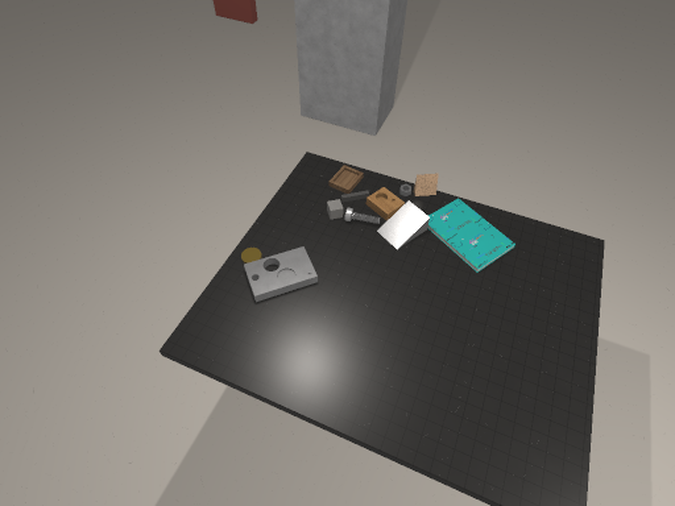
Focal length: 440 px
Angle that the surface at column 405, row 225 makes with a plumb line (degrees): 66°
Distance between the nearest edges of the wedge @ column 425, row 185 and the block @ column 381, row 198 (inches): 2.6 inches
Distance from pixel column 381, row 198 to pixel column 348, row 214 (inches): 5.3 inches
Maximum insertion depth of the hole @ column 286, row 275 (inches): 0.2 inches
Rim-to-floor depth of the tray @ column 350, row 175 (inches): 0.4 inches
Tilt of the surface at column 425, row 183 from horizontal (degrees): 72°
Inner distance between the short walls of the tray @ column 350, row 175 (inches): 2.8 inches
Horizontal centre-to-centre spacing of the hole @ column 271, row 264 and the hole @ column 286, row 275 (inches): 2.1 inches
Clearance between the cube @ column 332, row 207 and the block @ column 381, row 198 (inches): 3.1 inches
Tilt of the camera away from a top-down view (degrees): 38°
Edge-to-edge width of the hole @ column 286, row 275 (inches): 1.8 inches
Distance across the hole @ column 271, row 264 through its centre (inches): 1.7 inches
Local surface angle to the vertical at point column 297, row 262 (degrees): 89°
